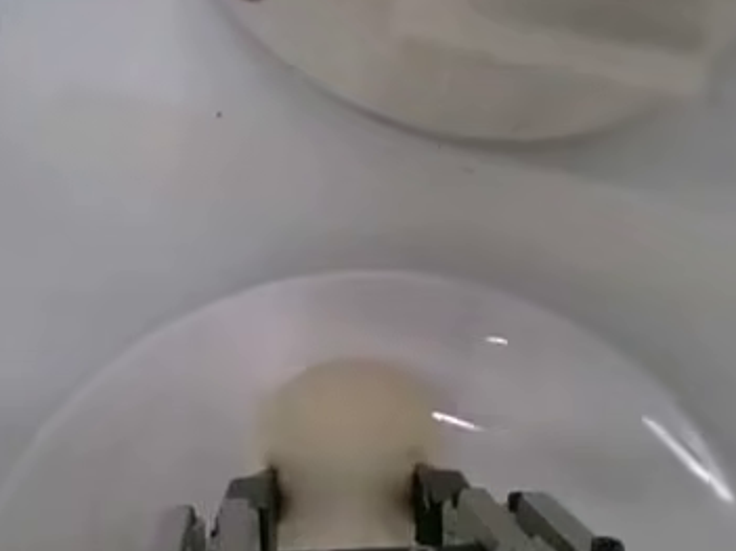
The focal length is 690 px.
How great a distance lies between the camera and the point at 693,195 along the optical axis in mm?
335

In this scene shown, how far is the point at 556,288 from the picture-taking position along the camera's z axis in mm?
311

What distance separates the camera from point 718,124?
1.136ft

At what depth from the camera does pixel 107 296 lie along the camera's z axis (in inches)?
10.83

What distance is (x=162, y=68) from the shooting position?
0.30m

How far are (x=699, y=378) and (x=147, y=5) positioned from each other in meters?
0.30

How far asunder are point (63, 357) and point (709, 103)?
1.037 feet

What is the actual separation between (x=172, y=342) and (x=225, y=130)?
101mm

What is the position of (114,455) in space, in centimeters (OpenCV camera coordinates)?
(-9.5, 6.7, 24.6)

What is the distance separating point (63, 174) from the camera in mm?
285

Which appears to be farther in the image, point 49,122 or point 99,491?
point 49,122

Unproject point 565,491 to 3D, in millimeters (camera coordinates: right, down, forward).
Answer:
(79, 87, 278)

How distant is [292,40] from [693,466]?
0.777 ft

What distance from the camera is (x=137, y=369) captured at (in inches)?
9.88

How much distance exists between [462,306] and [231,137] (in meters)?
0.12

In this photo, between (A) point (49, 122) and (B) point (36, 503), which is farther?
(A) point (49, 122)

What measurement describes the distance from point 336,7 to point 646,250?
0.18m

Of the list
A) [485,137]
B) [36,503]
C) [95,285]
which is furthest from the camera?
[485,137]

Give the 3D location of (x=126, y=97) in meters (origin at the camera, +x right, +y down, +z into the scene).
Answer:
(-0.105, -0.077, 0.299)

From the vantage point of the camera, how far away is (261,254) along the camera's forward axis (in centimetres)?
29.1

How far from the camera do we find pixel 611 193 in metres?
0.33

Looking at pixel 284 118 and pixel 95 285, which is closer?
pixel 95 285

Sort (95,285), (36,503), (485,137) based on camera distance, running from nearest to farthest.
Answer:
(36,503) < (95,285) < (485,137)
